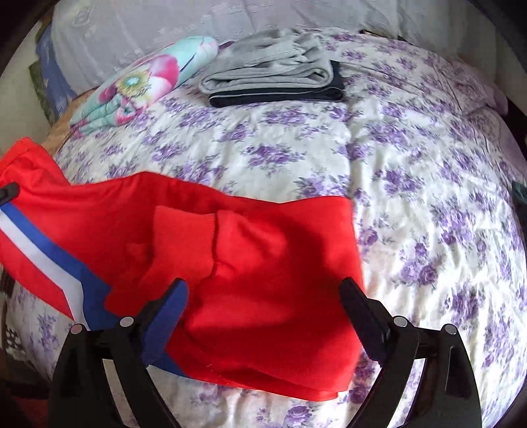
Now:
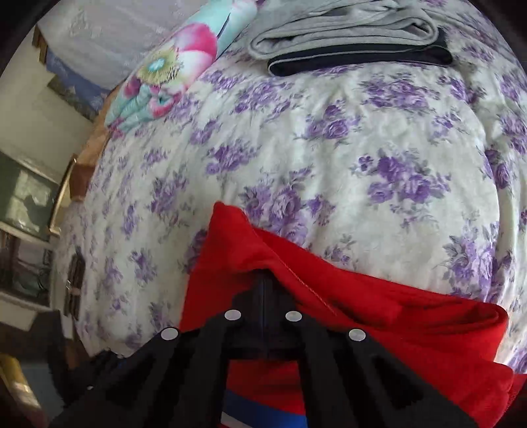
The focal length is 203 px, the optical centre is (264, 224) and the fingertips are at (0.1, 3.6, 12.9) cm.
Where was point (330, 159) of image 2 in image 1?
[230, 148]
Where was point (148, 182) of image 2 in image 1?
[105, 166]
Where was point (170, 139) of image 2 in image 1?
[128, 139]
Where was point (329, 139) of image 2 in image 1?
[233, 140]
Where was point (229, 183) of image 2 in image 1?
[167, 165]
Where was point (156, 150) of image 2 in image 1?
[116, 146]
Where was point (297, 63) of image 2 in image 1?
[228, 99]
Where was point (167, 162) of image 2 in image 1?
[122, 155]
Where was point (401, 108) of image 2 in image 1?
[283, 124]
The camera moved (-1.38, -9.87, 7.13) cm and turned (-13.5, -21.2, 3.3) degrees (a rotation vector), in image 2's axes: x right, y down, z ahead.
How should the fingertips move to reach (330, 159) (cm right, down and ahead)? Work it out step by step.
Same point in image 1: (230, 148)
Lens distortion: small
With the camera's turn undone = (230, 148) rotated by (13.5, 21.2, -3.3) degrees = (300, 86)
Disparity in y = 86 - 159 = -73 px
Pixels from centre = 86 - 224 = -138 px
Depth = (focal length * move down - pixels from centre * move ahead) / disparity = (203 * (-9.87) - (-138) * 7.13) / (-73) = (-2003.61 - (-983.94)) / (-73) = -1019.67 / (-73) = 14.0 cm
Right of the camera ≈ 4.9 cm
Down from the camera ≈ -4.9 cm
Offset = (right, down, depth) - fingertips = (4.9, -4.9, 14.0) - (0.1, 3.6, 12.9) = (4.8, -8.5, 1.1) cm
Between the fingers? no
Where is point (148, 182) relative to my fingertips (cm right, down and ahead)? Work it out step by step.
Same point in image 1: (105, 166)
Lens distortion: too large to triangulate
Depth ≈ 24.7 cm
Right of the camera ≈ -16.3 cm
Down from the camera ≈ -5.8 cm
Offset = (right, down, depth) - fingertips = (-16.3, -5.8, 24.7) - (0.1, 3.6, 12.9) = (-16.4, -9.4, 11.8) cm
Between the fingers? no
